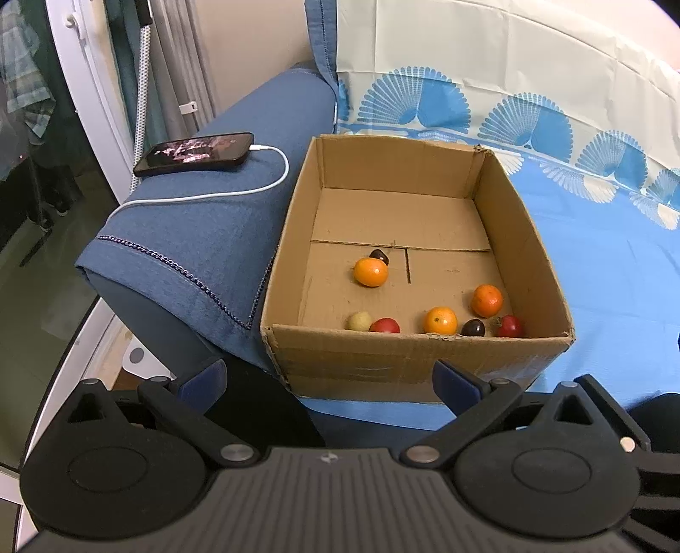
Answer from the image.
(1) Work out how much farther point [417, 86] lies from the camera than point [574, 369] does.
Solution: 28.5 cm
(2) please estimate depth for point [156, 164]
Solution: 33.7 cm
(3) Give an estimate of the distance between point [293, 94] and point [574, 369].
Solution: 65.9 cm
(4) camera to point [307, 44] distance pls
Solution: 72.2 cm
(5) camera to point [584, 349] distance pls
Solution: 32.7 cm
(6) Point [164, 185] — depth?
Solution: 31.6 cm
